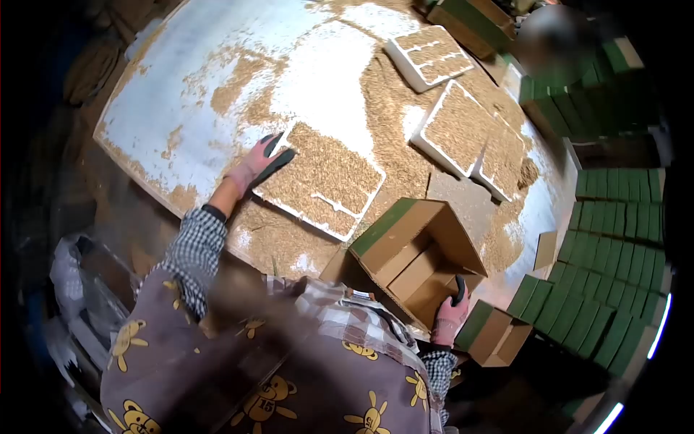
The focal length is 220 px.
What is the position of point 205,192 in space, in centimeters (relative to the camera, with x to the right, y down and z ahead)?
(-35.6, -6.5, 49.4)

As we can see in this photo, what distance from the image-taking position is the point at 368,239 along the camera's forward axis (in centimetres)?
48.8

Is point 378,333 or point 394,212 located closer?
point 378,333

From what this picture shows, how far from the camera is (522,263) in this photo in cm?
68.2

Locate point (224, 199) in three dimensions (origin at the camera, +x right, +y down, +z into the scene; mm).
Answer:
(-207, -30, 351)

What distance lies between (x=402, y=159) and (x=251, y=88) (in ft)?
1.461

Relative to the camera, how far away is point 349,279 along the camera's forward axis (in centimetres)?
54.9

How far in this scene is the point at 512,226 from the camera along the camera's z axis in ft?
2.138

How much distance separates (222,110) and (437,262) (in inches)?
28.33

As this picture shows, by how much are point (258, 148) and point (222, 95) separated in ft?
0.776

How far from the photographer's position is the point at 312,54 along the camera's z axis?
0.494 m

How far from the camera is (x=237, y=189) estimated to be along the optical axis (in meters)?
0.363

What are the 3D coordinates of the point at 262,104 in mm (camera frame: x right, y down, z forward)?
(-204, -289, 488)

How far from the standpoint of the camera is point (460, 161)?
513mm

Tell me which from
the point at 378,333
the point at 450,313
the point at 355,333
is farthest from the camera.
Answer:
the point at 450,313

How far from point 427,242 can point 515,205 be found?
438mm

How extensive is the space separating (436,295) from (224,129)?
0.701 metres

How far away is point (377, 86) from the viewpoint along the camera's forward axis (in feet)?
1.682

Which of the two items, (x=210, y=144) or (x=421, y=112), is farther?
(x=421, y=112)

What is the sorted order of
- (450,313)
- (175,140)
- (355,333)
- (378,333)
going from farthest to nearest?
(175,140)
(450,313)
(378,333)
(355,333)

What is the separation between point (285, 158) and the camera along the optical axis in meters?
0.413

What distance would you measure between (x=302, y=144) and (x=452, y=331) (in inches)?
19.67

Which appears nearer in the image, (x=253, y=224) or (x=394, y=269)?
(x=253, y=224)
